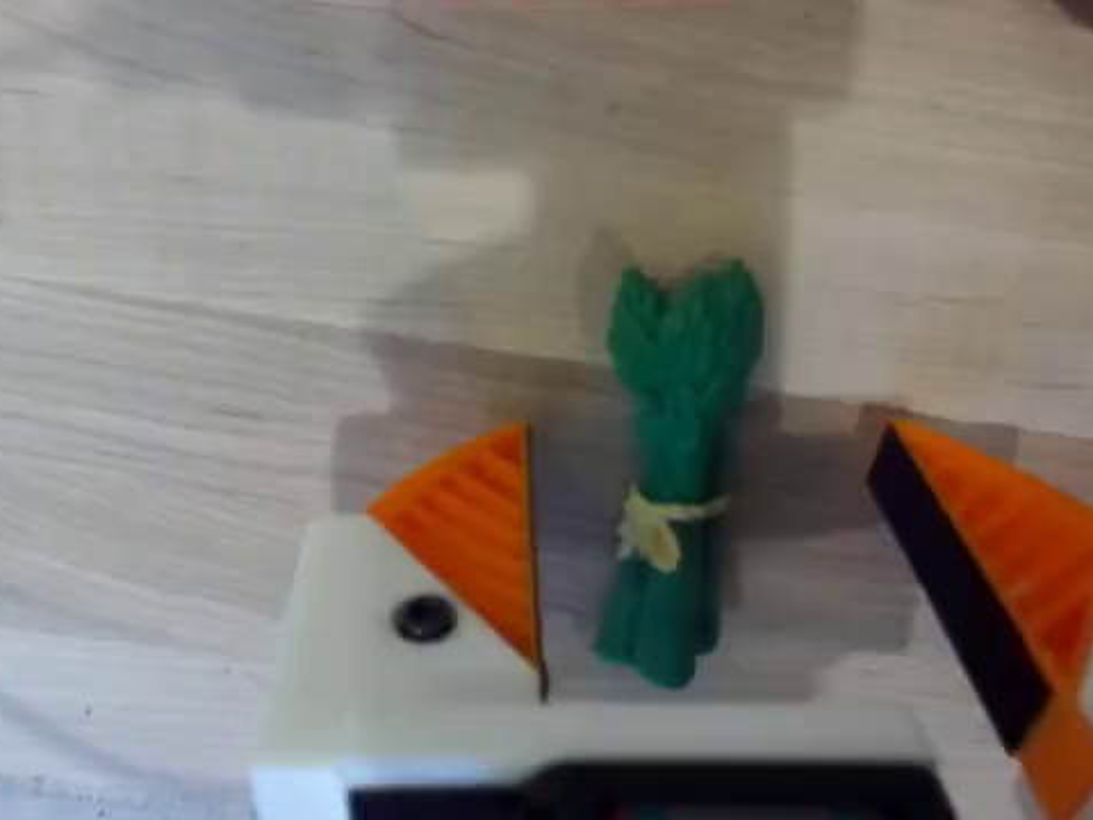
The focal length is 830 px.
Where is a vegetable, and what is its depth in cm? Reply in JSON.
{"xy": [679, 465], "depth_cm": 18.3}
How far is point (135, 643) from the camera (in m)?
0.22
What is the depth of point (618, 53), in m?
0.18
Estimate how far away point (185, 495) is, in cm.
20.5
